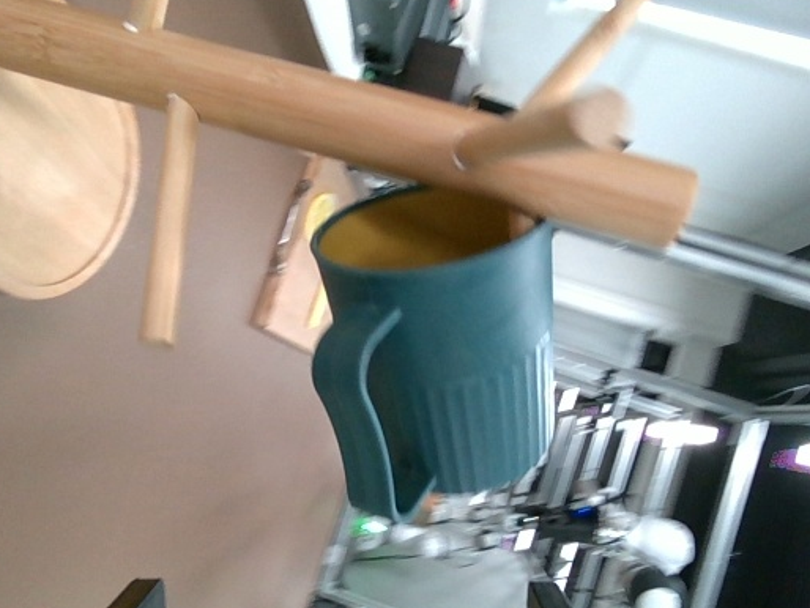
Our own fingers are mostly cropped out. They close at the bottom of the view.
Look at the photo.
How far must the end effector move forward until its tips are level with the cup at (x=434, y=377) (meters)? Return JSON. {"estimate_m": 0.023}
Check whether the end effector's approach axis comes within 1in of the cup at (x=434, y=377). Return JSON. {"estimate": false}
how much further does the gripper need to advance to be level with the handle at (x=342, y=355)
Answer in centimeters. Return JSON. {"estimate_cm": 1.3}
